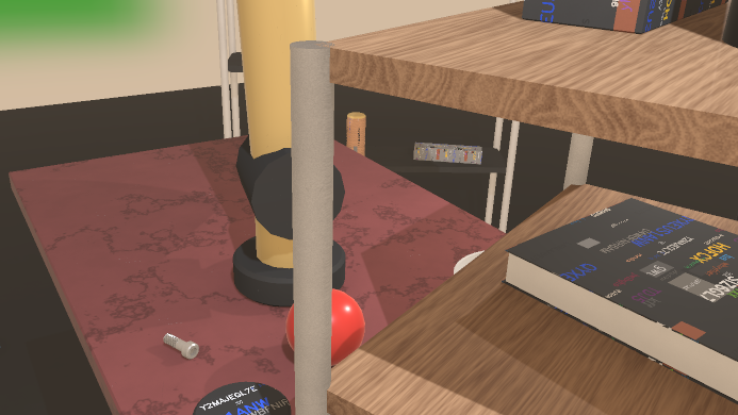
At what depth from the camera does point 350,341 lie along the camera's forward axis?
613mm

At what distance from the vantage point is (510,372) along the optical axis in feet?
1.150

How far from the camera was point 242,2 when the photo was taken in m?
0.637

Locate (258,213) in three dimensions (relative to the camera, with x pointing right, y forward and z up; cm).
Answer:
(-11.0, 68.3, -0.6)

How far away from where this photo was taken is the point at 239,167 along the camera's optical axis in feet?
2.454

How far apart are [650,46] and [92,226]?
0.779 metres

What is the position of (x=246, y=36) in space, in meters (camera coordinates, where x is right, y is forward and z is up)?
(-0.116, 0.648, 0.161)

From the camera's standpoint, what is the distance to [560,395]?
336 mm

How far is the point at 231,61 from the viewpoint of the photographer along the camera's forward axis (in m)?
1.854

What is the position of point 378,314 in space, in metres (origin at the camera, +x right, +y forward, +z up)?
(0.010, 0.724, -0.113)

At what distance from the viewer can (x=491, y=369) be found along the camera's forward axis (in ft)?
1.156

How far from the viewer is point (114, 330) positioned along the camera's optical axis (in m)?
0.680

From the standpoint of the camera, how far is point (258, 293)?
72.6 cm

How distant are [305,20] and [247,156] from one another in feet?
0.522
